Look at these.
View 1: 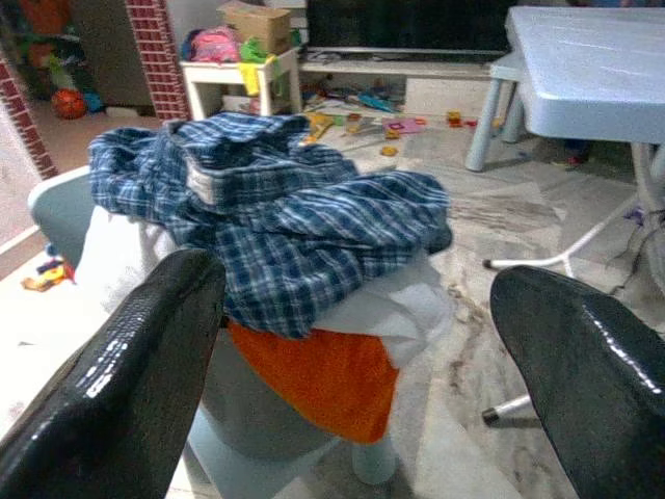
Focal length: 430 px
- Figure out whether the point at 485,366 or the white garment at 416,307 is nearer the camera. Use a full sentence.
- Between the white garment at 416,307 and the point at 485,366, the one that comes first in depth is the white garment at 416,307.
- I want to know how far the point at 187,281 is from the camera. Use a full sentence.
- The point at 187,281 lies at roughly 7.9 cm from the camera.
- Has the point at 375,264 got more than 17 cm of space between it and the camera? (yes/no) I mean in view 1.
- Yes
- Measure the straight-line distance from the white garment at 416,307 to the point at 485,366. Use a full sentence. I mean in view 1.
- The distance of the white garment at 416,307 from the point at 485,366 is about 75.9 cm.
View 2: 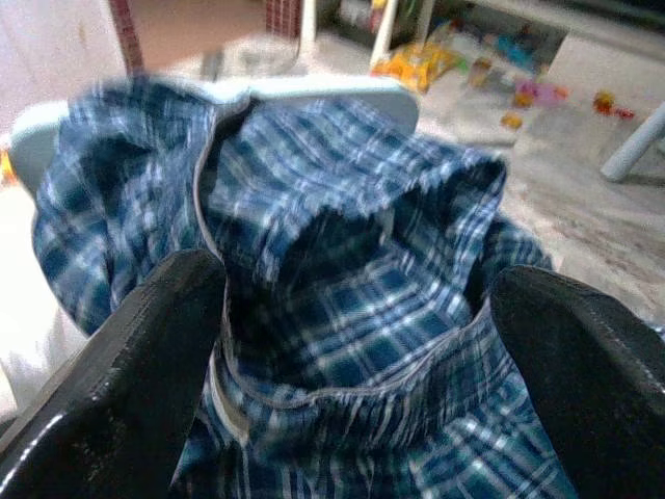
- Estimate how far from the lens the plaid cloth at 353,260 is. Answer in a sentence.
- The camera's distance to the plaid cloth at 353,260 comes out to 17.5 cm.
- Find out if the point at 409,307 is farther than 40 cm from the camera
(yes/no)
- No
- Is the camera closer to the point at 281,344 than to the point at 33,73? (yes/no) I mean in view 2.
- Yes
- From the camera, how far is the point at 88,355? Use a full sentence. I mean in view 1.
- The point at 88,355 lies at roughly 6.1 cm from the camera.
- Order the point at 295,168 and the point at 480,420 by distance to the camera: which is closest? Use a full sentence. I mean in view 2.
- Checking the point at 295,168 against the point at 480,420, the one with less depth is the point at 480,420.
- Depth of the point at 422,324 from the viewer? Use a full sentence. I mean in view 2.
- The camera is separated from the point at 422,324 by 17.7 cm.
